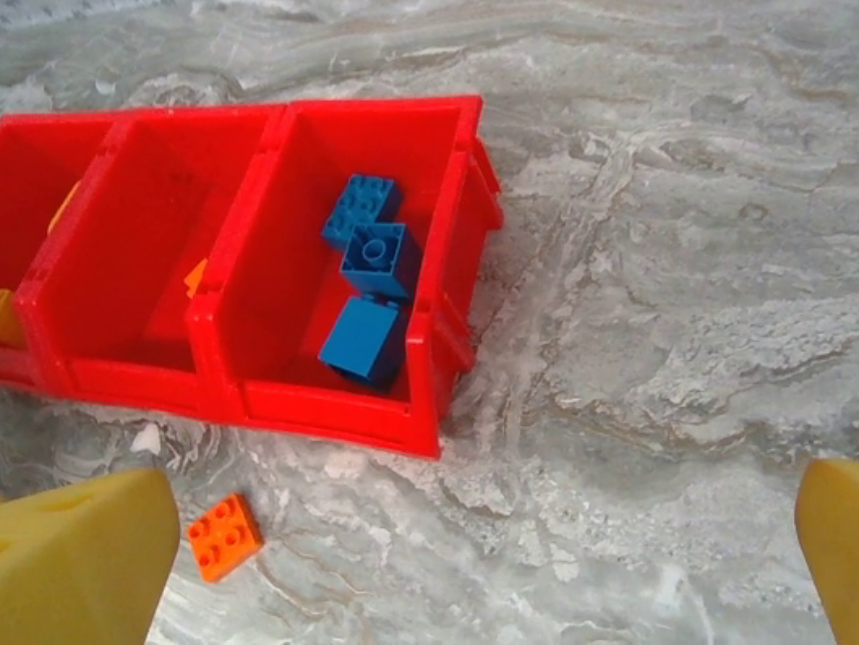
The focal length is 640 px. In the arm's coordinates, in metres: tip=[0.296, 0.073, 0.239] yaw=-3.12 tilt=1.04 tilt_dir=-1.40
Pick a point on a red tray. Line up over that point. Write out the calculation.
Red tray: pixel (263, 311)
Where the gripper would land: (620, 605)
Gap right in the picture ≈ -0.167 m
Gap up in the picture ≈ 0.143 m
Picture right, in the arm's axes = (cos(yaw), sin(yaw)) = (cos(-3.12), sin(-3.12)) = (-1.000, -0.022)
Picture up, in the arm's axes = (-sin(yaw), cos(yaw)) = (0.022, -1.000)
Move = gap right × picture right + gap up × picture up = -0.167 × (-1.000, -0.022) + 0.143 × (0.022, -1.000) = (0.170, -0.139) m
Goal = tip + move = (0.296, 0.073) + (0.170, -0.139) = (0.466, -0.066) m
Distance to move = √(0.170² + (-0.139)²) = 0.220 m
Lined up already (within 0.02 m)? 0.220 ≥ 0.02, so no
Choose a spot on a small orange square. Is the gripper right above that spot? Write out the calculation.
Small orange square: pixel (224, 535)
Where the gripper would land: (620, 605)
Gap right in the picture ≈ -0.196 m
Gap up in the picture ≈ 0.038 m
Picture right, in the arm's axes = (cos(yaw), sin(yaw)) = (cos(-3.12), sin(-3.12)) = (-1.000, -0.022)
Picture up, in the arm's axes = (-sin(yaw), cos(yaw)) = (0.022, -1.000)
Move = gap right × picture right + gap up × picture up = -0.196 × (-1.000, -0.022) + 0.038 × (0.022, -1.000) = (0.197, -0.034) m
Goal = tip + move = (0.296, 0.073) + (0.197, -0.034) = (0.493, 0.039) m
Distance to move = √(0.197² + (-0.034)²) = 0.200 m
Lined up (within 0.02 m)? 0.200 ≥ 0.02, so no
